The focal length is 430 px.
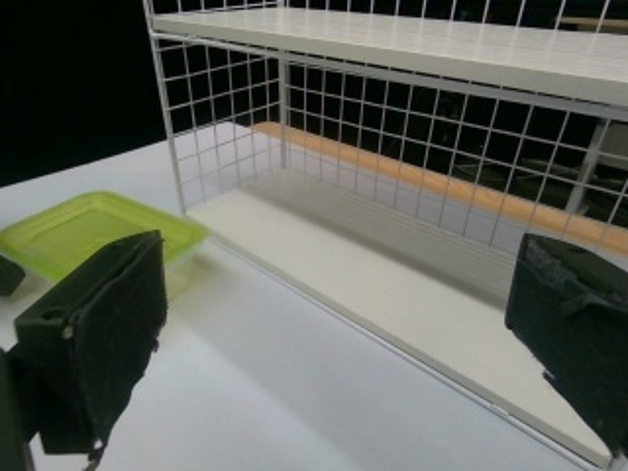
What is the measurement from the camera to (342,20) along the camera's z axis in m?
0.377

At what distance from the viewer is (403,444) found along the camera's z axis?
0.820 feet

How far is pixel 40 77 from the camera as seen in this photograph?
70.3 centimetres

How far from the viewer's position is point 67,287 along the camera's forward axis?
0.068m

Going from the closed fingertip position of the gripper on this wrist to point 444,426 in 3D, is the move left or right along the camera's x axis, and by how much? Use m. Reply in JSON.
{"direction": "right", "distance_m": 0.075}

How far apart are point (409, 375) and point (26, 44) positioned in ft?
2.539

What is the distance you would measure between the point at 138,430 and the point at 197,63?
76.4 centimetres

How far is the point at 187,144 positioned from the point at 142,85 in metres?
0.280

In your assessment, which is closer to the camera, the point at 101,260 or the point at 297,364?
the point at 101,260

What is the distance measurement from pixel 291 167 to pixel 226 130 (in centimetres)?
22.1

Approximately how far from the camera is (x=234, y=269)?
386 millimetres

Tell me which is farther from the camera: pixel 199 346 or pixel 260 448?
pixel 199 346

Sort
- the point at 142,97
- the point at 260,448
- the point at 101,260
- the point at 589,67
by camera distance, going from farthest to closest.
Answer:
the point at 142,97, the point at 260,448, the point at 589,67, the point at 101,260

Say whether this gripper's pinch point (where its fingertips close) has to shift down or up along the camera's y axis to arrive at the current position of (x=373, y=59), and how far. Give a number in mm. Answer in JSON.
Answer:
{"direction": "up", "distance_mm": 110}

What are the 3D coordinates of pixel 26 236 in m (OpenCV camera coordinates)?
(-0.253, 0.001, 0.360)

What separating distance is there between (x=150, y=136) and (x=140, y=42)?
18.0cm

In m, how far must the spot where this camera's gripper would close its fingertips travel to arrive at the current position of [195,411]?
0.199

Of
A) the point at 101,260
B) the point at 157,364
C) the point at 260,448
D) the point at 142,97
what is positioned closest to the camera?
the point at 101,260

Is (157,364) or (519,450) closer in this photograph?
(519,450)

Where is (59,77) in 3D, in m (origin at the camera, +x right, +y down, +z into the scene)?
(-0.447, -0.278, 0.724)

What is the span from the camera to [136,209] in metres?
0.395

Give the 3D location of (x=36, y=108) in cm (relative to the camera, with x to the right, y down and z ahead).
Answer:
(-48.3, -22.0, 71.4)

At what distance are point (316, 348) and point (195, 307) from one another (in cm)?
10.7

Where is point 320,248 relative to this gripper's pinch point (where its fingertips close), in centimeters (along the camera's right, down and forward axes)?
(0.2, 0.5, 28.1)

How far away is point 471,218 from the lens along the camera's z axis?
449 mm

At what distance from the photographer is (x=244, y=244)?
0.397m

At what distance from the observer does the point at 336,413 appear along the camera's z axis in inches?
10.49
